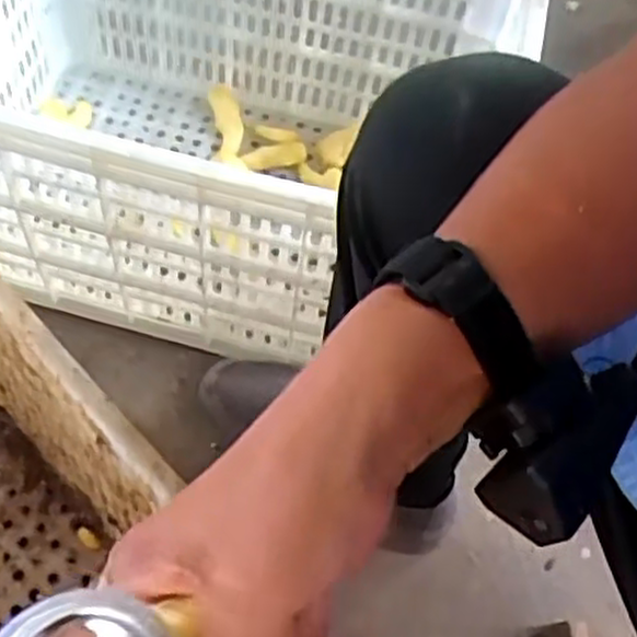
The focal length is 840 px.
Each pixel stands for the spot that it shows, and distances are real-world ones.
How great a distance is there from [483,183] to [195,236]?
37.4 cm

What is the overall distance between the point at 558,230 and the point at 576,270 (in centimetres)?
1.7

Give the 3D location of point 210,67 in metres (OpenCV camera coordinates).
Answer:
(-0.124, -0.287, 0.962)

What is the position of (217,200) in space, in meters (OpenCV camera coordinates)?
(-0.075, -0.086, 0.616)

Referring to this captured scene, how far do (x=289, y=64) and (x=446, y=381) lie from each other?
0.727 metres

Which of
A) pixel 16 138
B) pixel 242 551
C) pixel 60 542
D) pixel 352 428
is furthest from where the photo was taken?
pixel 60 542

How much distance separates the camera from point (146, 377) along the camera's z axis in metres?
0.788

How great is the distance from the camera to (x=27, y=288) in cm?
82.9

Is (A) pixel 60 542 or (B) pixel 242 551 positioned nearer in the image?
(B) pixel 242 551

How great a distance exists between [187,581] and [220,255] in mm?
459

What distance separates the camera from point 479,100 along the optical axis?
0.373 meters

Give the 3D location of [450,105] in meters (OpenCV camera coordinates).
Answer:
(0.058, -0.093, 0.374)

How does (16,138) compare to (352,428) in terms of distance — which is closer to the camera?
(352,428)

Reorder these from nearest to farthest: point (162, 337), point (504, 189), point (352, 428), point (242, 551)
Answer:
point (242, 551), point (352, 428), point (504, 189), point (162, 337)

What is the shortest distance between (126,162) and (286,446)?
0.395m

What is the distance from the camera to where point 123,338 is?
80.3 cm

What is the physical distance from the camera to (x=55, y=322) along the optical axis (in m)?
0.775

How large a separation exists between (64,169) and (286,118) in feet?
1.284

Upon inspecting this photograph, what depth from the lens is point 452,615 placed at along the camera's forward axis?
76.4 centimetres

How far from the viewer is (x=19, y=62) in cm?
86.7

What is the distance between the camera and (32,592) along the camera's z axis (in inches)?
27.23

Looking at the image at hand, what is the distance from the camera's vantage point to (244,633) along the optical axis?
23.5 cm
